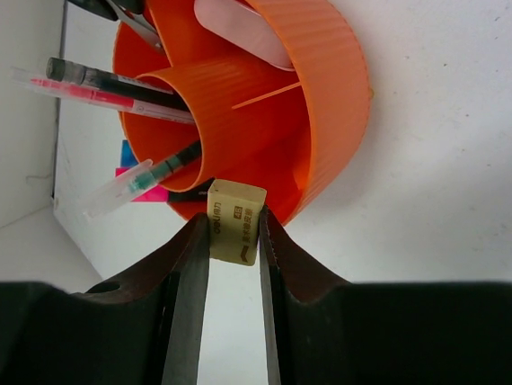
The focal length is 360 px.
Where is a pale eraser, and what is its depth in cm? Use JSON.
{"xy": [234, 202], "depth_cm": 13.2}
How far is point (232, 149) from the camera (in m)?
0.18
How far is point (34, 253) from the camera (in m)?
0.67
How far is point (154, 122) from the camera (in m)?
0.20
